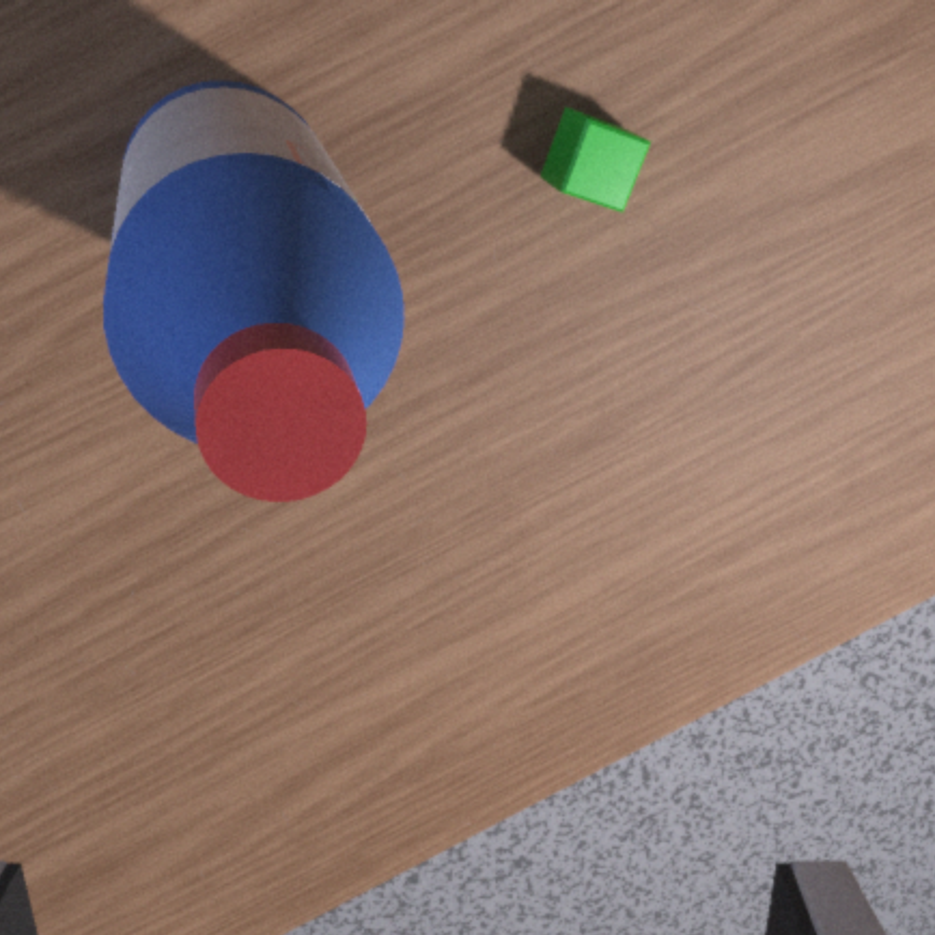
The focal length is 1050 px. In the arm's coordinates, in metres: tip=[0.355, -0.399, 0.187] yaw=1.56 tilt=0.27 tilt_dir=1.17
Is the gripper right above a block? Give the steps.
Block: at (595, 160)
Going straight down, the gripper lands at: (256, 294)
Error right in the image ≈ 0.112 m
Error up in the image ≈ 0.042 m
Image right, in the arm's axes = (cos(yaw), sin(yaw)) = (cos(1.56), sin(1.56)) = (0.011, 1.000)
Image up, in the arm's axes = (-sin(yaw), cos(yaw)) = (-1.000, 0.011)
Move = error right · image right + error up · image up = 0.112 · (0.011, 1.000) + 0.042 · (-1.000, 0.011) = (-0.041, 0.112) m
Goal = tip + move = (0.355, -0.399) + (-0.041, 0.112) = (0.314, -0.287) m
Distance to move = √((-0.041)² + 0.112²) = 0.119 m
Lined up (within 0.02 m)? 0.119 ≥ 0.02, so no
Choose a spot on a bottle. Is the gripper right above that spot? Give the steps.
Bottle: at (250, 287)
Going straight down, the gripper lands at: (256, 294)
Error right in the image ≈ -0.007 m
Error up in the image ≈ 0.052 m
Image right, in the arm's axes = (cos(yaw), sin(yaw)) = (cos(1.56), sin(1.56)) = (0.011, 1.000)
Image up, in the arm's axes = (-sin(yaw), cos(yaw)) = (-1.000, 0.011)
Move = error right · image right + error up · image up = -0.007 · (0.011, 1.000) + 0.052 · (-1.000, 0.011) = (-0.052, -0.006) m
Goal = tip + move = (0.355, -0.399) + (-0.052, -0.006) = (0.303, -0.405) m
Distance to move = √((-0.052)² + (-0.006)²) = 0.052 m
Lined up (within 0.02 m)? 0.052 ≥ 0.02, so no
